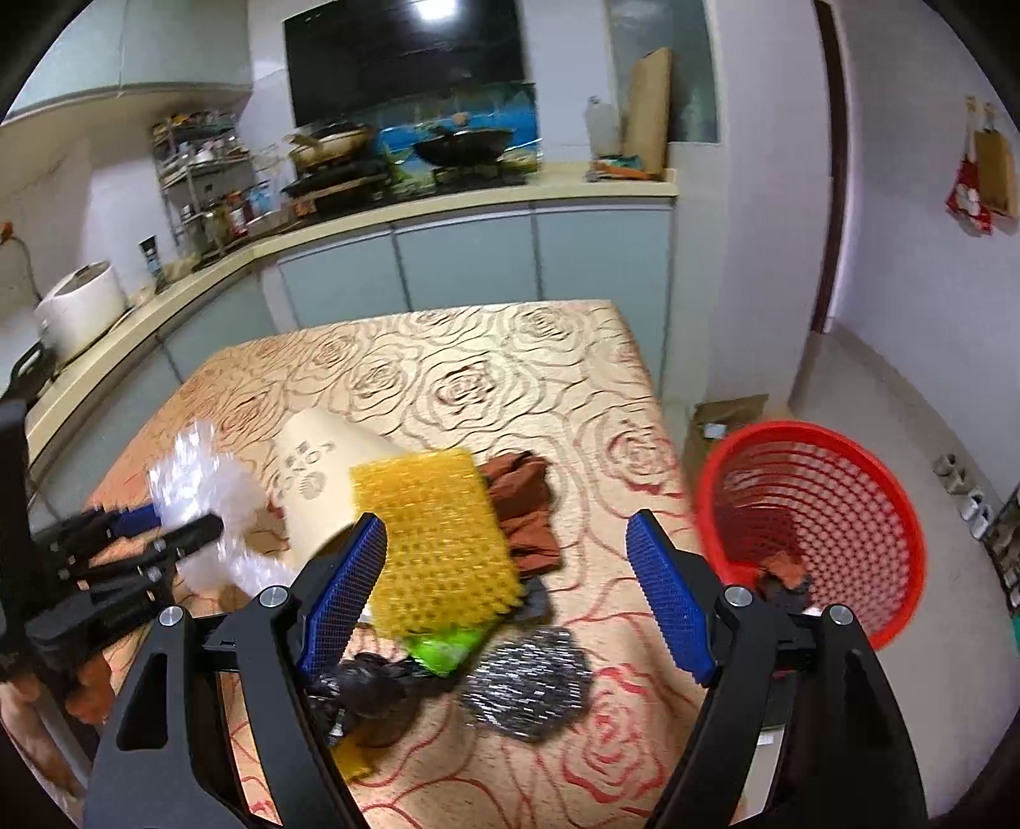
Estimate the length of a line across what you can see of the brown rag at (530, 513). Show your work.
Real size ~ 6.8 cm
Edge pixels: (509, 452), (550, 569)
Apparent size = sqrt((550 - 509)**2 + (569 - 452)**2) = 124 px
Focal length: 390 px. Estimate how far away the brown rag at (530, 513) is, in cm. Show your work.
Depth = focal length * real size / apparent size = 390 * 6.8 / 124 = 21.4 cm
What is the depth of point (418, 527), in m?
0.155
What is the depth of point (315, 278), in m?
0.967
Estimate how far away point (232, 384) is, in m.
0.434
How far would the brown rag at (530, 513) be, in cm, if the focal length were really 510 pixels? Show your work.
Depth = focal length * real size / apparent size = 510 * 6.8 / 124 = 28.0 cm
